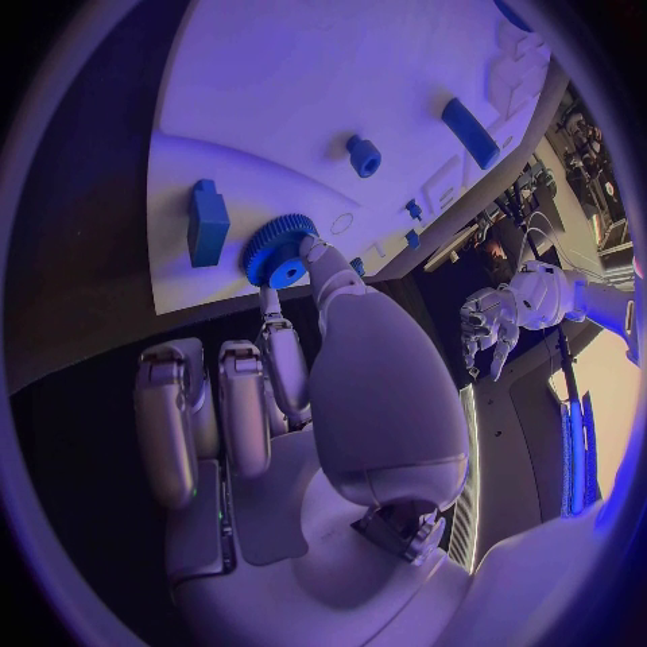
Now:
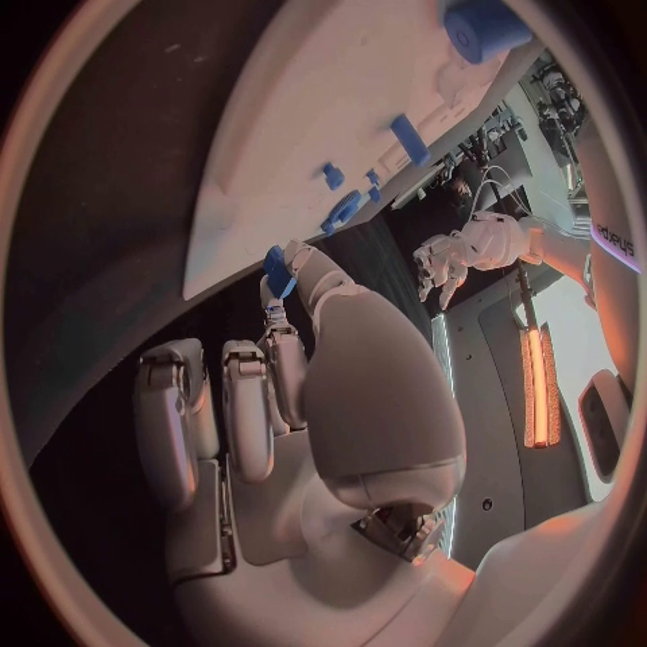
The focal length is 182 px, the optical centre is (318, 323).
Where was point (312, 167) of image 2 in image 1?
[328, 136]
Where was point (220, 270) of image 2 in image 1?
[205, 289]
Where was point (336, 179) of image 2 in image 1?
[366, 158]
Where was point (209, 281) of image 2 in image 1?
[191, 300]
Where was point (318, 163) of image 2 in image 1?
[339, 133]
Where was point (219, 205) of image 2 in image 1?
[181, 174]
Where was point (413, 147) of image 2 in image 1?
[473, 138]
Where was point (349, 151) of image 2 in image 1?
[387, 138]
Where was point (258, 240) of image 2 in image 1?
hidden
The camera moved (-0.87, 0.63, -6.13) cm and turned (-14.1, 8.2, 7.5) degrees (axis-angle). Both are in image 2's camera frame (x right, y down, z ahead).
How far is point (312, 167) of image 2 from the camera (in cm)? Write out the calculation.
In image 1: (328, 136)
Lens distortion: too large to triangulate
Depth by eye ≈ 10.6 cm
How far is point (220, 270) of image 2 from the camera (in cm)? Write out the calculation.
In image 1: (205, 289)
Lens distortion: too large to triangulate
Depth by eye ≈ 16.3 cm
